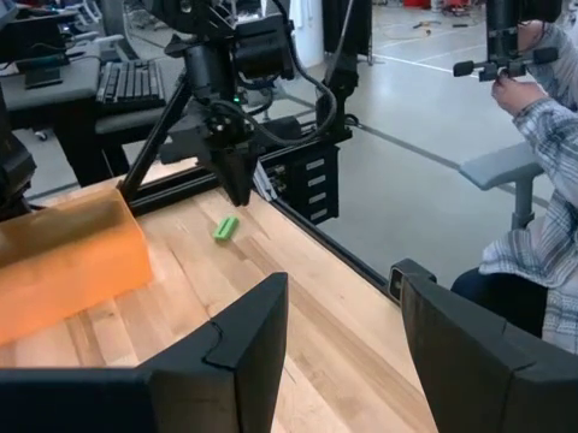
Do you think point column 76, row 242 or point column 552, row 149 is closer to the camera?
Answer:
point column 552, row 149
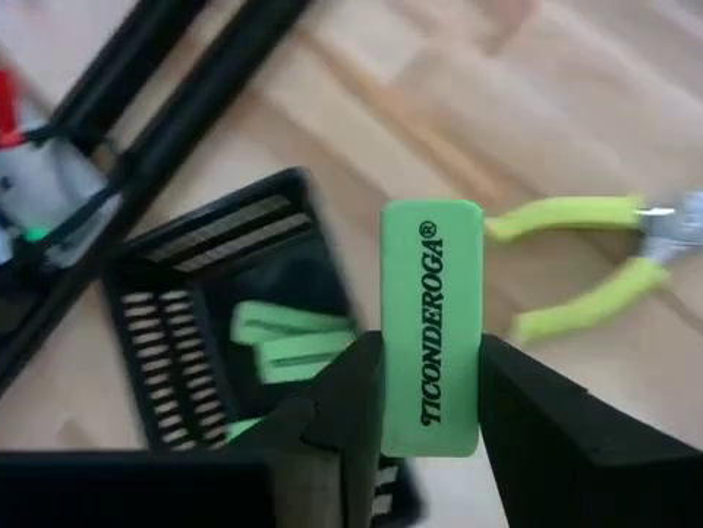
Do you think point column 76, row 395 or point column 498, row 123 is closer to the camera?
Answer:
point column 498, row 123
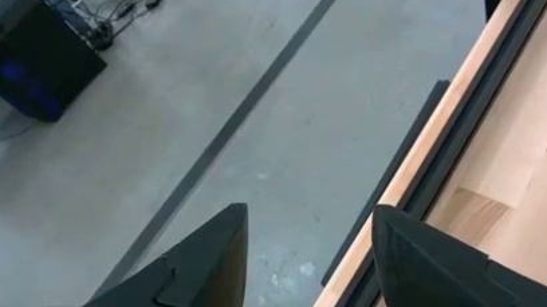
Do you think point column 396, row 263 or point column 528, row 110 is closer to the camera?
Answer:
point column 396, row 263
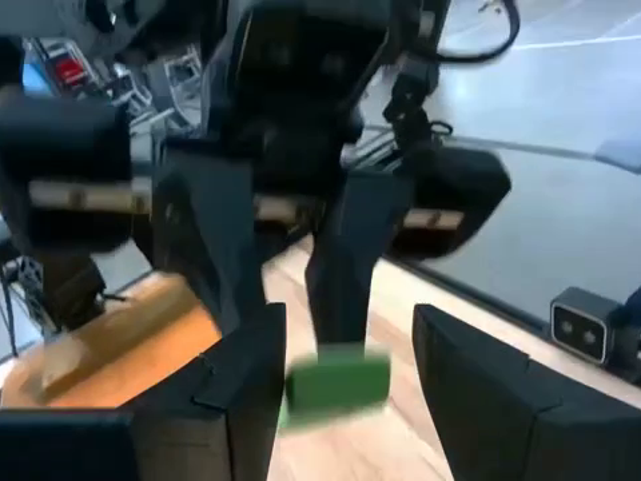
Do you think point column 136, row 310 or point column 588, row 234 is closer to the camera?
Answer:
point column 136, row 310
